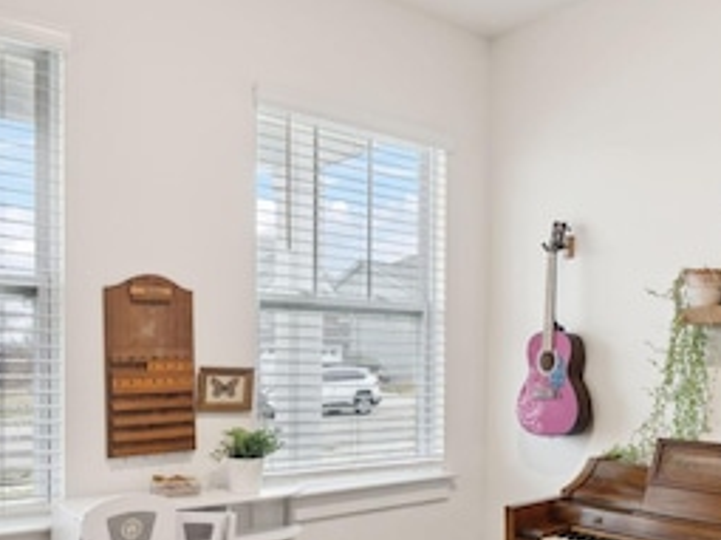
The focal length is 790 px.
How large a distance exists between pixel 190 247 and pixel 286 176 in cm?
52

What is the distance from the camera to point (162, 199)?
2.95m

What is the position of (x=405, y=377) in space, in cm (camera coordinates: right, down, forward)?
(23, 50, 356)

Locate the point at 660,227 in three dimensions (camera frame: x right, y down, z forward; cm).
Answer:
(118, -16, 296)

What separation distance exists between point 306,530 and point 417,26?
2.22 meters

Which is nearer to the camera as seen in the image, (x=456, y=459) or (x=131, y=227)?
(x=131, y=227)

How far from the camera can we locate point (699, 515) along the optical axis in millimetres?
2128

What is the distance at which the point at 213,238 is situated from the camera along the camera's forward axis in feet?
9.97

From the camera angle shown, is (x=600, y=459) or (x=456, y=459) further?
(x=456, y=459)

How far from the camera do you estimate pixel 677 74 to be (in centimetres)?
297

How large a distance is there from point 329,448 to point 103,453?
0.92 m

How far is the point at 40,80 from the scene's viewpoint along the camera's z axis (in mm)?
2840

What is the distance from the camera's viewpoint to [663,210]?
9.69 feet

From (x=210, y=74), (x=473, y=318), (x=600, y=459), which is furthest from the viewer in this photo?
(x=473, y=318)

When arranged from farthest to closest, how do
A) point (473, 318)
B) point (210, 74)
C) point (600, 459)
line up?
point (473, 318)
point (210, 74)
point (600, 459)

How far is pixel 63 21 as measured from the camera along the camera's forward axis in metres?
2.84

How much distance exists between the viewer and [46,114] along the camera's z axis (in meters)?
2.82

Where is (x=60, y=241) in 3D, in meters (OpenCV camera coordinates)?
(-0.93, -0.07, 2.76)

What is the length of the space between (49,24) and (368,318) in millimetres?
1538

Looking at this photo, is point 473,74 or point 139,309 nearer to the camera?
point 139,309

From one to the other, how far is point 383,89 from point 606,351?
4.80 ft

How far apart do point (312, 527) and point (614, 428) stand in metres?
1.29

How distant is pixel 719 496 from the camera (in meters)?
2.12
